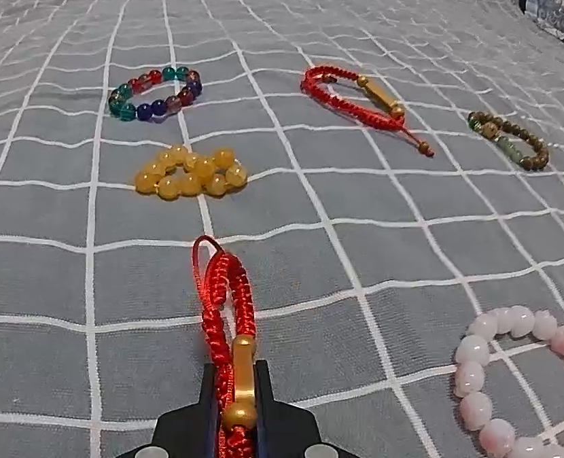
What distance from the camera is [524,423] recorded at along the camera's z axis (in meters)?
0.115

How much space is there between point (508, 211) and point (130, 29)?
1.132 feet

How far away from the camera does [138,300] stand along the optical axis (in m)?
0.138

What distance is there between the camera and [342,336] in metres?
0.138

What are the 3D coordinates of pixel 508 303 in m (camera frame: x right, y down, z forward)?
(0.097, 0.028, 0.157)

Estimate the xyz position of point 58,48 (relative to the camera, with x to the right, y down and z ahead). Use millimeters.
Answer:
(-183, -161, 296)

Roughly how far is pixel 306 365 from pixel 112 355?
63 mm

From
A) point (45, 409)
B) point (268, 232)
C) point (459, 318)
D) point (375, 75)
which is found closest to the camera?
point (45, 409)

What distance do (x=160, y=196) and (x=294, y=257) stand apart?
0.066m

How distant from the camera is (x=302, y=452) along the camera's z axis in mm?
75

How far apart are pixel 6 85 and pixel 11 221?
164 mm

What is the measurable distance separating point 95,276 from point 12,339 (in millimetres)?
39

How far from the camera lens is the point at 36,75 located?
25.2 cm

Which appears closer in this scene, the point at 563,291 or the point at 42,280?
the point at 42,280

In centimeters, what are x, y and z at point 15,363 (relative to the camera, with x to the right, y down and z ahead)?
(-8.3, 4.1, 10.7)

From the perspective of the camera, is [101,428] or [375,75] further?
[375,75]

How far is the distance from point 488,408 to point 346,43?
33.6cm

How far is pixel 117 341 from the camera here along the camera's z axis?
0.409ft

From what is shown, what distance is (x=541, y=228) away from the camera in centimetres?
20.0

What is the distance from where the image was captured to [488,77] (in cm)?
36.8

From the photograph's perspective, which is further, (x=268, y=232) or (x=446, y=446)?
(x=268, y=232)

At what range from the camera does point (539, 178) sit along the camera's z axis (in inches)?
9.55

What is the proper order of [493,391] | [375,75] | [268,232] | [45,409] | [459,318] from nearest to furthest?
[45,409]
[493,391]
[459,318]
[268,232]
[375,75]
